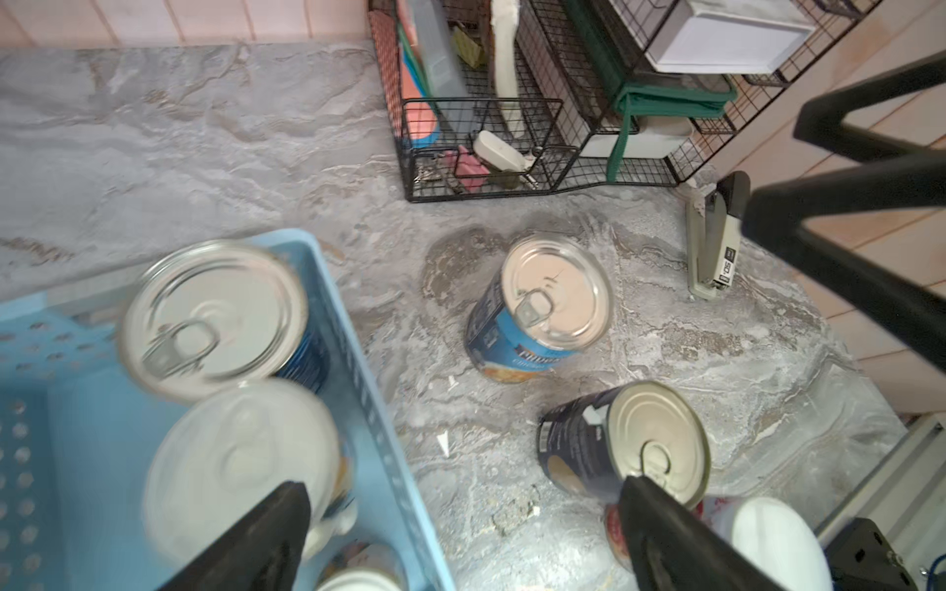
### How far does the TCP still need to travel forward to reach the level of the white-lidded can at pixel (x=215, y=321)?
around 8.6 cm

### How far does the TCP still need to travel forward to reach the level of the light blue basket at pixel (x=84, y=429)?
around 10.3 cm

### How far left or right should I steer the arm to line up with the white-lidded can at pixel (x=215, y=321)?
left 13.0 cm

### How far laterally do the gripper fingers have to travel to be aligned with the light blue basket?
left 26.3 cm

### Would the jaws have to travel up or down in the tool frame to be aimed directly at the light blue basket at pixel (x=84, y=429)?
down

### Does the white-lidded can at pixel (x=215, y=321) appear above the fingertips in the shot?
yes

